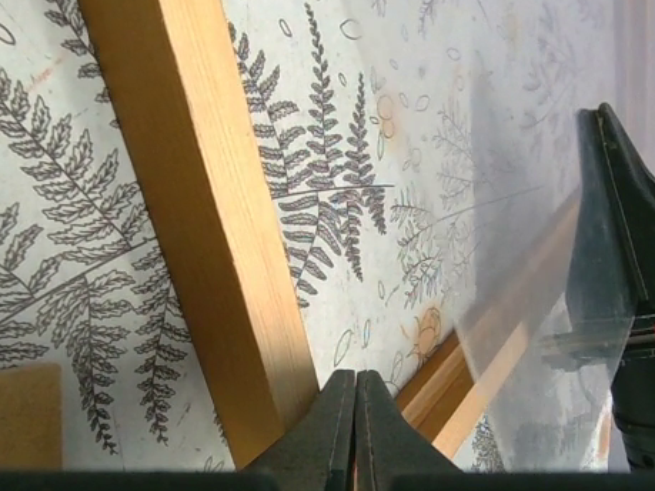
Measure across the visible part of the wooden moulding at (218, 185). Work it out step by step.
Real span ≈ 2.4 cm
Opposite edges: (148, 209), (261, 172)
Apparent span = √((261 − 148)² + (209 − 172)²) = 119 px
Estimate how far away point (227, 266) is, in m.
0.117
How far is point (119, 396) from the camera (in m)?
0.121
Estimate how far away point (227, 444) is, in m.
0.147
